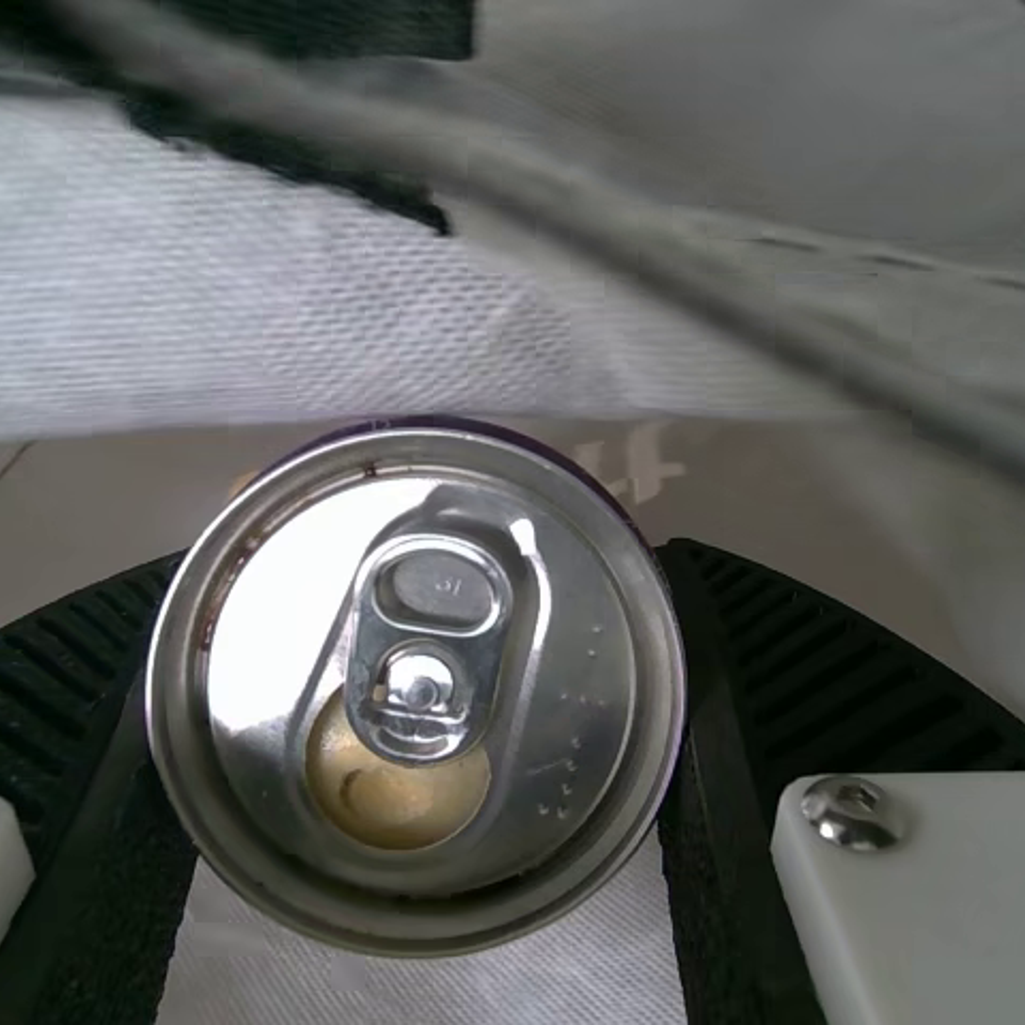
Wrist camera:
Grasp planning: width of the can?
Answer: 5.3 centimeters.
